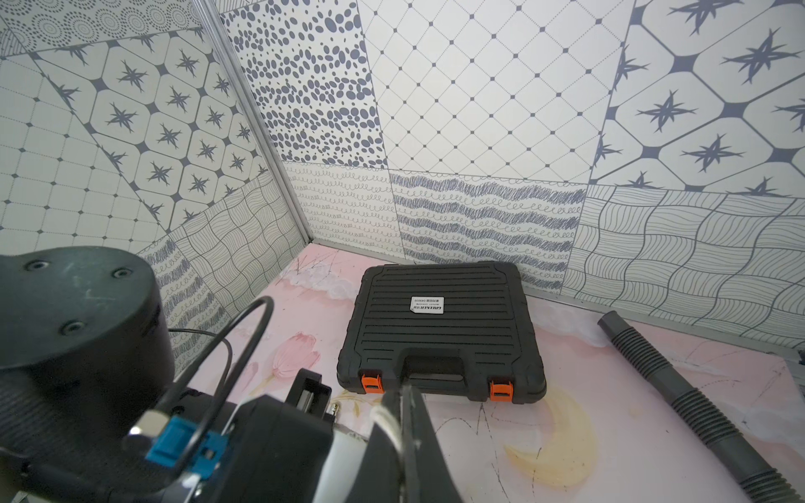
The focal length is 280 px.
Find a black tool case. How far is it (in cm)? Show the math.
Position in the image: (468, 351)
Endpoints: (349, 323), (534, 334)
Apparent size = sqrt((534 - 349)^2 + (334 - 323)^2) = 185 px
True size: about 35.9 cm
Distance from the camera = focal length * true size / apparent size = 280 * 35.9 / 185 = 54.3 cm
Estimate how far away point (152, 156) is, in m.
0.608
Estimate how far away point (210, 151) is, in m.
0.707
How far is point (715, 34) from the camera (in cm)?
33.9
